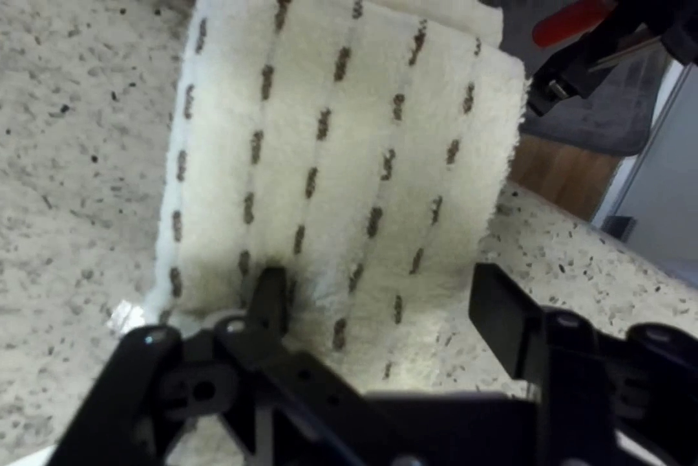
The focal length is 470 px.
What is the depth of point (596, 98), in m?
1.08
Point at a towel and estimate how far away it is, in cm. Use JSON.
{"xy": [351, 98], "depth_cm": 14.3}
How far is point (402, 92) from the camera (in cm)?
14.4
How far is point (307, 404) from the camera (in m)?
0.09
